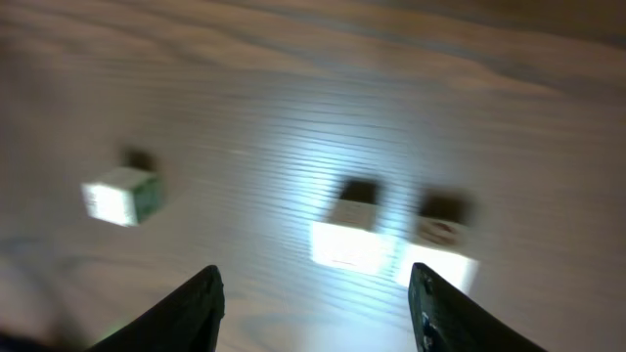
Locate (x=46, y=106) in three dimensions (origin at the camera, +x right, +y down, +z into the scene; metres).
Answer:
(-0.195, -0.051, 0.233)

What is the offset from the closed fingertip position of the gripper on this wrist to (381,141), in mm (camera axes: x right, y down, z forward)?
(39, -53, 79)

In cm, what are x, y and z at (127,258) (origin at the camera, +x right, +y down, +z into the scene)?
(-16.4, 7.6, 28.4)

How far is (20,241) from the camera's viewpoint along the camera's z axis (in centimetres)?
32.3

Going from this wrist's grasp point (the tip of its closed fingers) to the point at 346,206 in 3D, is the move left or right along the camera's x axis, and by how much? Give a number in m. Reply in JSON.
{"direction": "right", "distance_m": 0.022}

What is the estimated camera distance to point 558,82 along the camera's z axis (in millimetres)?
140

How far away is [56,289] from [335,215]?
35.0cm

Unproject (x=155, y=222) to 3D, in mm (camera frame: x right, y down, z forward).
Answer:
(-124, 38, 253)

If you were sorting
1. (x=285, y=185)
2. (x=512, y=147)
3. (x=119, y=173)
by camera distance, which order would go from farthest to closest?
(x=119, y=173) > (x=285, y=185) > (x=512, y=147)

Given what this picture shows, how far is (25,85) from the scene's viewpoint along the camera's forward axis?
230 mm

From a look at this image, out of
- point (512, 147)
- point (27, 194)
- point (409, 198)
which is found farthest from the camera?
point (27, 194)

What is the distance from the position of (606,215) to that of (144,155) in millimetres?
278

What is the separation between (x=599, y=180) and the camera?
5.99 inches

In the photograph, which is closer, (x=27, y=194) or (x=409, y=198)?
(x=409, y=198)

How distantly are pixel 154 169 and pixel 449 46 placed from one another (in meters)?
0.204

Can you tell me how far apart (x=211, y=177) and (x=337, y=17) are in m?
0.129

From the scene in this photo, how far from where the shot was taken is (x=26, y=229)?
1.019ft

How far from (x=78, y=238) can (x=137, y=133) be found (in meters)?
0.148

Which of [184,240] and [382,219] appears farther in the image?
[184,240]

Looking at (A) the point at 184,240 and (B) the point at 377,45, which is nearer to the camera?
(B) the point at 377,45

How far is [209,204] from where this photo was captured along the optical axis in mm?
228

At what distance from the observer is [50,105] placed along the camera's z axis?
0.231 metres

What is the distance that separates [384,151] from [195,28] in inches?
4.95

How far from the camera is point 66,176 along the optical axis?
26.0cm

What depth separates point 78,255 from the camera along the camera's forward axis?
0.305 m

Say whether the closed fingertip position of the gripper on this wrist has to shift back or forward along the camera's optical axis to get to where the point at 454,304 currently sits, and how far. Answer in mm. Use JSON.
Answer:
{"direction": "back", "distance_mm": 27}

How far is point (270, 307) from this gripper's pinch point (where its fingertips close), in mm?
181
